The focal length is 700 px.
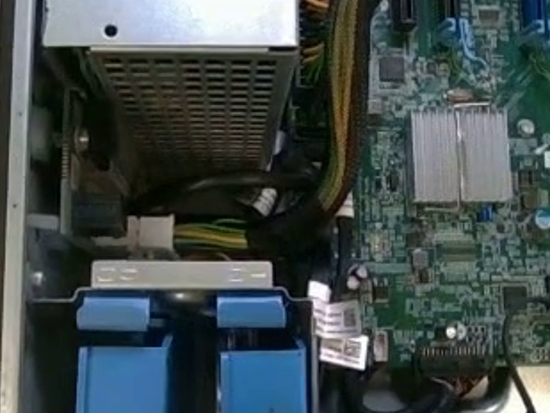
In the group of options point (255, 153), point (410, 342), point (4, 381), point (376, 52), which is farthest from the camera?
point (376, 52)

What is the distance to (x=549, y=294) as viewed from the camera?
315 mm

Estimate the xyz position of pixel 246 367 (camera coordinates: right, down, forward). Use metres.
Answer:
(-0.007, 0.038, 0.165)

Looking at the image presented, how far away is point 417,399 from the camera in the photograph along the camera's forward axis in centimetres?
29.5

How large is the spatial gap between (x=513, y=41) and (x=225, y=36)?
0.685 ft

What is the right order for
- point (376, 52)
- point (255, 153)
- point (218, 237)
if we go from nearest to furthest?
point (218, 237) → point (255, 153) → point (376, 52)

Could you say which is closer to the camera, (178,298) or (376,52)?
(178,298)

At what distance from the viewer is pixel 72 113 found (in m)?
0.191

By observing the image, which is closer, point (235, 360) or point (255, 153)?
point (235, 360)

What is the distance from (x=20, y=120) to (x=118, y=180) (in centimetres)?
6.1

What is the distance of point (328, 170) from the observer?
0.797 ft

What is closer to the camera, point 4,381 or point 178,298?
point 4,381

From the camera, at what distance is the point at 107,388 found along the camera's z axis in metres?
0.162

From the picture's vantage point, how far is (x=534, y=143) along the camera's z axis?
327 millimetres

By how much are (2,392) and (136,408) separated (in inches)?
1.22

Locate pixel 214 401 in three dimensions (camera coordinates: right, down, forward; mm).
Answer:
(-16, 52, 184)

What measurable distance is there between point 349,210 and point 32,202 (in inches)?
5.11

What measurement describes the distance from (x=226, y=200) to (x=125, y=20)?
3.83 inches

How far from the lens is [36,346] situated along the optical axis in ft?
0.521

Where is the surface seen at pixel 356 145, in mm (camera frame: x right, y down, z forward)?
(28, -21, 243)

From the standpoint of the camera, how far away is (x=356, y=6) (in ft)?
0.807

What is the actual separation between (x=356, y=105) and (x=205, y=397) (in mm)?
113

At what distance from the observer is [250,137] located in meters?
0.245
